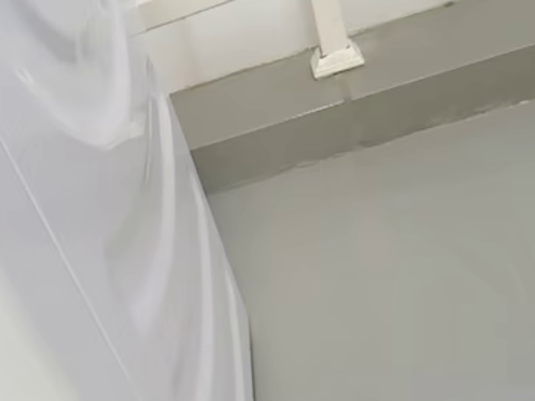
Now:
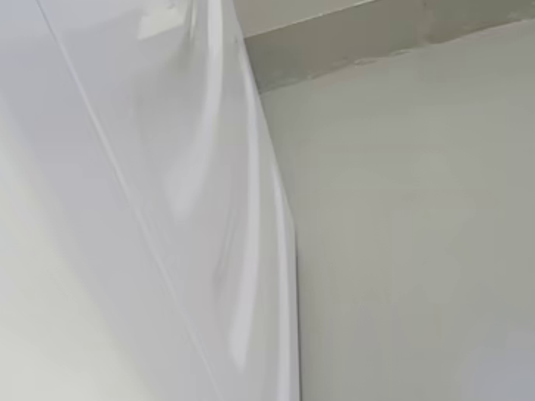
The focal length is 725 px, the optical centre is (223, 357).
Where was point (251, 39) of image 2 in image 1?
[197, 150]
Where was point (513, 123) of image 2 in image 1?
[436, 217]
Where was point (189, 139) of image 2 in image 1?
[148, 268]
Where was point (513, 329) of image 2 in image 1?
out of view
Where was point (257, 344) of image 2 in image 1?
out of view
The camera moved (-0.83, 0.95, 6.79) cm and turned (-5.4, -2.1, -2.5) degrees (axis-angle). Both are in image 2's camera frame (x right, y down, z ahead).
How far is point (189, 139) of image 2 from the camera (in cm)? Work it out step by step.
In image 1: (148, 268)
Lens distortion: small
Without the rotation = (148, 268) rotated by (5.4, 2.1, 2.5) degrees = (179, 195)
Disparity in y = 195 - 139 = 56 px
Pixels from centre = 195 - 357 = -162 px
Depth = (focal length × move down - pixels from centre × move ahead) / disparity = (725 × 0.95 - (-162) × 6.79) / 56 = (688.75 - (-1099.98)) / 56 = 1788.73 / 56 = 31.9 cm
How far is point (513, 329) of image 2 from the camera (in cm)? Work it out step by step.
In image 1: out of view, so can't triangulate
Depth by eye ≈ 50.1 cm
